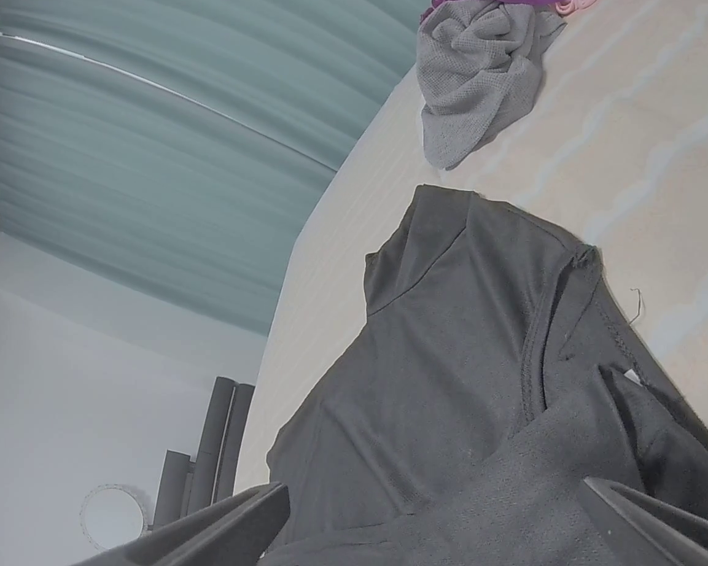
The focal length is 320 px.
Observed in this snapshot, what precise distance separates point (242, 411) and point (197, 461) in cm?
48.9

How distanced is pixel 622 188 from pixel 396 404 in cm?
23.1

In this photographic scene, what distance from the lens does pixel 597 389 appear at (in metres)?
0.11

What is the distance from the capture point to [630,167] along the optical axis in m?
0.14

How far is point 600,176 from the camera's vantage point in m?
0.16

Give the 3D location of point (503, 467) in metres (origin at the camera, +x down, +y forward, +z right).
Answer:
(0.094, 0.132, 0.073)

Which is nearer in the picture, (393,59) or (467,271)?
(467,271)

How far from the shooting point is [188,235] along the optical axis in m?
2.06

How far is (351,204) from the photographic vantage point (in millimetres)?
798

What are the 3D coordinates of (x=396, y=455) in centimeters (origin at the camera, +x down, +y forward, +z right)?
(13.6, 22.7, 3.0)

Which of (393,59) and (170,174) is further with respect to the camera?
(170,174)

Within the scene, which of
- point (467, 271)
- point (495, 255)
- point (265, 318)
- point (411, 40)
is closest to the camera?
point (495, 255)

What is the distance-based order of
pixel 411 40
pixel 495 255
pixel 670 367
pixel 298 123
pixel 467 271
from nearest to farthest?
pixel 670 367 → pixel 495 255 → pixel 467 271 → pixel 411 40 → pixel 298 123

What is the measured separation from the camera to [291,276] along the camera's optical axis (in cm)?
126.8

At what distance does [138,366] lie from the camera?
83.72 inches

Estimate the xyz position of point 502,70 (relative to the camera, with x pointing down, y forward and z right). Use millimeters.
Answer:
(-218, 267, 135)

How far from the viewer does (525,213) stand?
19.5cm

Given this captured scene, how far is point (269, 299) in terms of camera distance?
2.50 metres

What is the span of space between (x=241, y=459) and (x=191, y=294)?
6.040 feet

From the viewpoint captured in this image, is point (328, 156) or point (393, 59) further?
point (328, 156)

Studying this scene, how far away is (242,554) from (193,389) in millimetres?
2597

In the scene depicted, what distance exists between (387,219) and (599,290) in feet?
1.24

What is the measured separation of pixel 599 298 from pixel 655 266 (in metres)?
0.03
